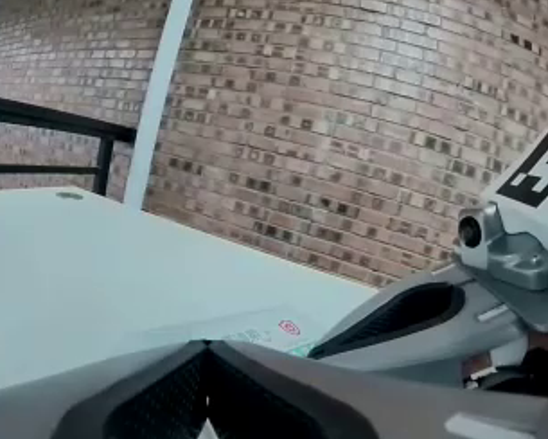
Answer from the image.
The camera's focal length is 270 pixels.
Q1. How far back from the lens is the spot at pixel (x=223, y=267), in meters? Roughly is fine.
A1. Roughly 0.43 m.

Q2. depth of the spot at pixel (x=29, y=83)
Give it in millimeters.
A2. Approximately 1316 mm.

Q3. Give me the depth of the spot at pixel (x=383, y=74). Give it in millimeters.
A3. Its depth is about 1074 mm.

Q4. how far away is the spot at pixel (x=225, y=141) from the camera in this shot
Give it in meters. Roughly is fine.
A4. 1.20 m or so.

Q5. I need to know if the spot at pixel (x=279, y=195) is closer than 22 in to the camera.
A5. no

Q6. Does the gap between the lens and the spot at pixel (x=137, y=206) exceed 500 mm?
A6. yes

